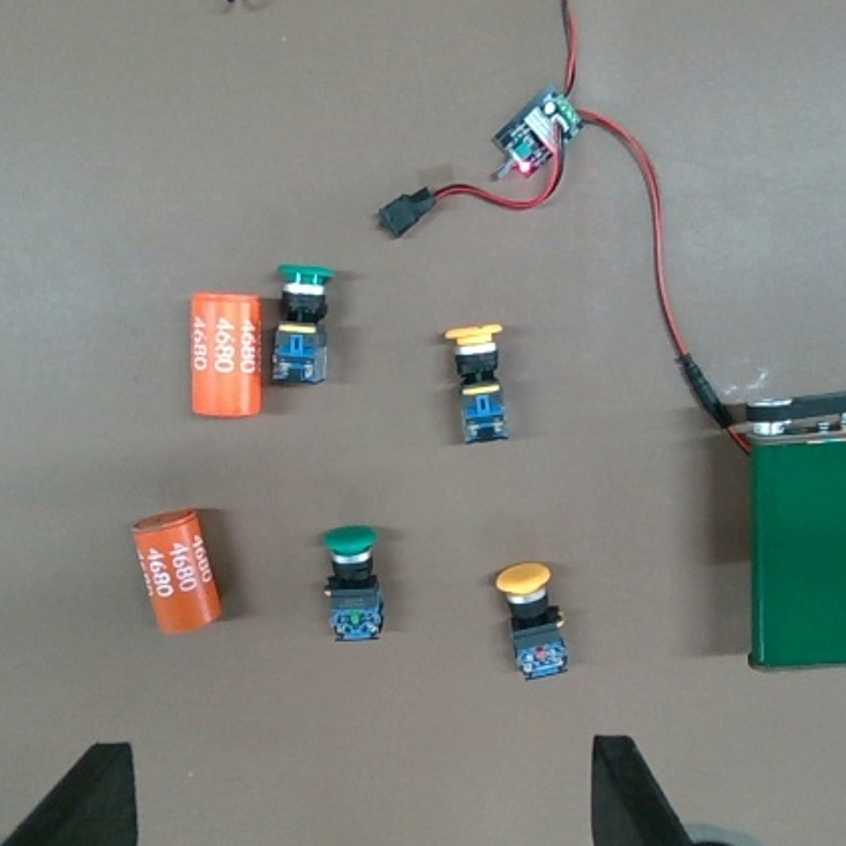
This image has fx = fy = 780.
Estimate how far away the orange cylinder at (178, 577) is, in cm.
55.5
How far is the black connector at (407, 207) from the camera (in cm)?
52.4
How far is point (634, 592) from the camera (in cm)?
57.7
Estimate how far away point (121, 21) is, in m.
0.515
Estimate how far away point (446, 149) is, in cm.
52.4
